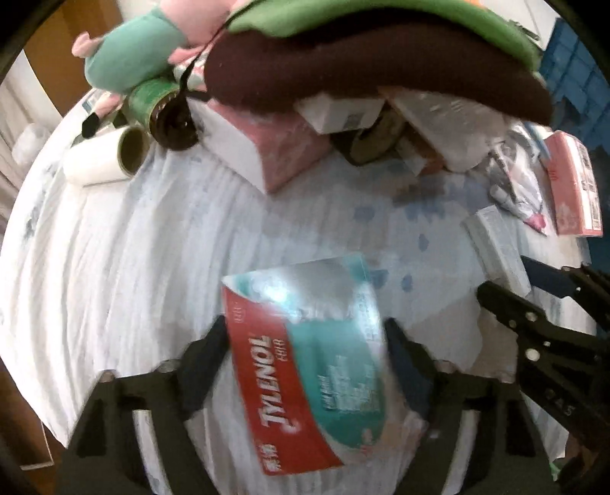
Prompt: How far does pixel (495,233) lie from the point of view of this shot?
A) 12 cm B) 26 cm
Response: A

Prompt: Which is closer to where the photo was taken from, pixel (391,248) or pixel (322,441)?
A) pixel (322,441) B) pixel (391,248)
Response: A

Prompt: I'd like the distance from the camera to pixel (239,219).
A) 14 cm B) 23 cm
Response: A

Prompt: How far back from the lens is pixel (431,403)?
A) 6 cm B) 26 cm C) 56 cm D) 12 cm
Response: A

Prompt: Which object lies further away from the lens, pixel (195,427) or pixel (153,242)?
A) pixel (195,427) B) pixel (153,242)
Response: B

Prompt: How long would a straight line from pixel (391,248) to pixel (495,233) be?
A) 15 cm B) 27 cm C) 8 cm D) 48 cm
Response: C

